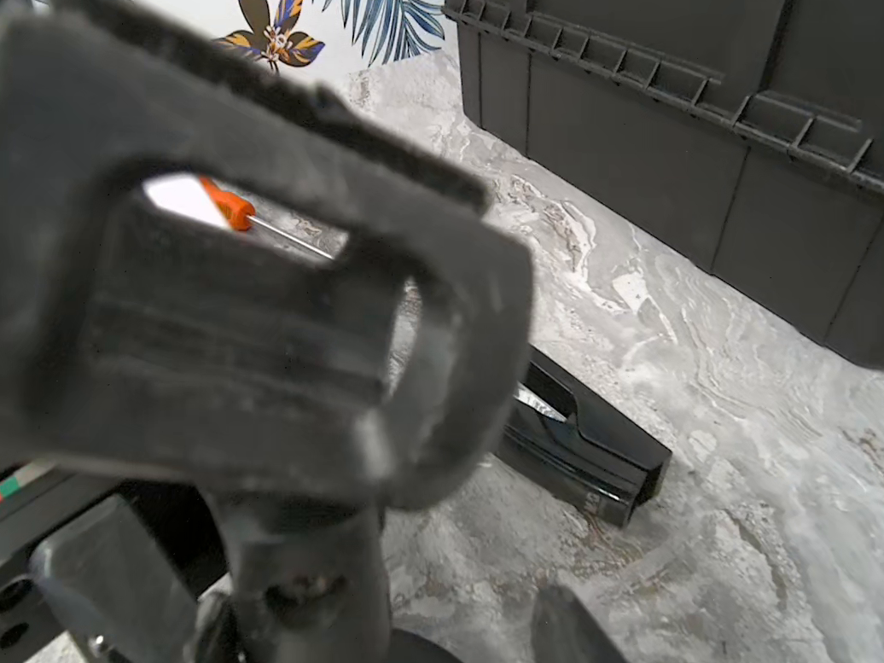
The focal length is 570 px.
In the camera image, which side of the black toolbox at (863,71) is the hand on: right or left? left
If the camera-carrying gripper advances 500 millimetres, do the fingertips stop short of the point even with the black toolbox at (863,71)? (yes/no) no
